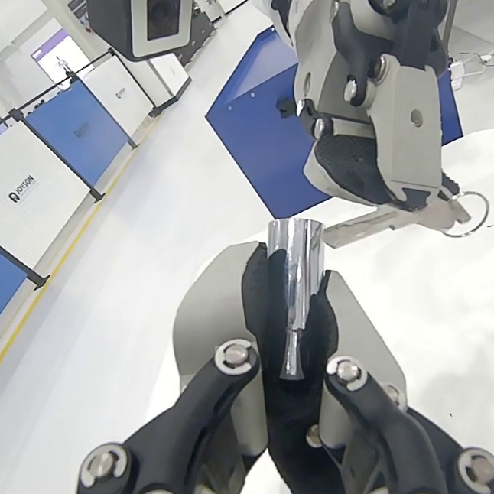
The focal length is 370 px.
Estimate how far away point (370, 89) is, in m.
0.133
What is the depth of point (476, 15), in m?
2.526
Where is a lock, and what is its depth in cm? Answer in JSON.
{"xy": [299, 282], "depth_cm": 11.2}
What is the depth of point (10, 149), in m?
3.503
